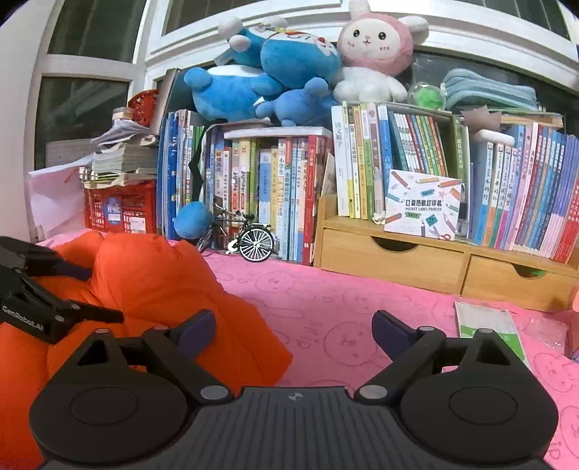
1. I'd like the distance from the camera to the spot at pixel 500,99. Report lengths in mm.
320mm
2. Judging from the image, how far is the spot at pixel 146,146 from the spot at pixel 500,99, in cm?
71.6cm
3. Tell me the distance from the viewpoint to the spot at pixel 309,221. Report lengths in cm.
43.4cm
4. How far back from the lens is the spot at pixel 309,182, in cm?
41.7cm
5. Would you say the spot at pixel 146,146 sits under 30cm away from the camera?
no
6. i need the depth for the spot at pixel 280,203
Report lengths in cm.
48.5cm
